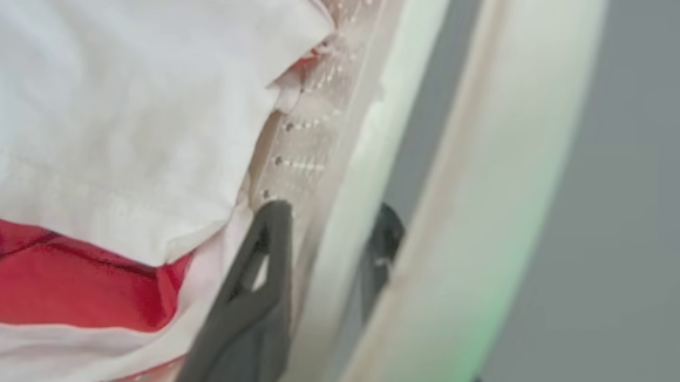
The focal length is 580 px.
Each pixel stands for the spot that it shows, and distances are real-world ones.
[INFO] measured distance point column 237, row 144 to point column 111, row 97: 0.047 m
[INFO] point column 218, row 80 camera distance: 0.211 m
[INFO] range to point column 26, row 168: 0.190 m
